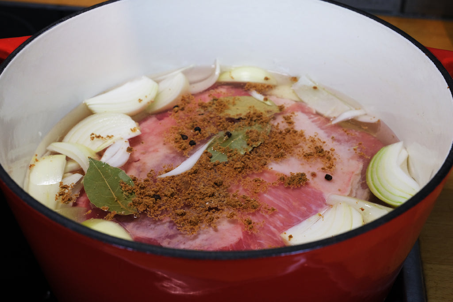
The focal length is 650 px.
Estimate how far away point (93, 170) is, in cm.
36.4
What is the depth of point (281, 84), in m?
0.458
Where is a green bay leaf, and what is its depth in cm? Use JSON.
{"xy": [234, 142], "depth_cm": 39.4}
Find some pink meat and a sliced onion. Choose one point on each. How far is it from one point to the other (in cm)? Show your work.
Pink meat: pixel (272, 196), depth ≈ 36.0 cm
Sliced onion: pixel (324, 224), depth ≈ 33.3 cm
Gap in the image plane ≈ 2.8 cm
Depth gap = 36.0 - 33.3 = 2.7 cm
Total distance = sqrt(gap in the image plane^2 + depth gap^2) = sqrt(2.8^2 + 2.7^2) = 3.9 cm
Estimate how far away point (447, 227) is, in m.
0.368
